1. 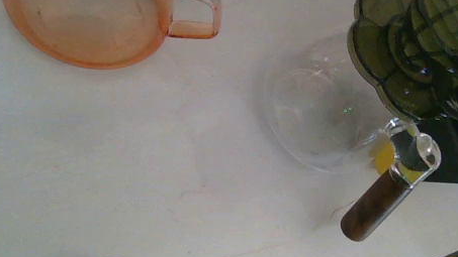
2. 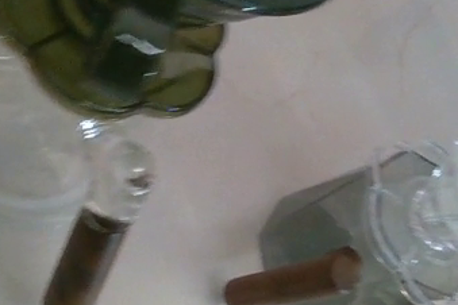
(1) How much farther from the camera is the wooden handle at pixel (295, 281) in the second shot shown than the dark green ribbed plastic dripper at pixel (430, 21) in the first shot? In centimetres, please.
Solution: 5.3cm
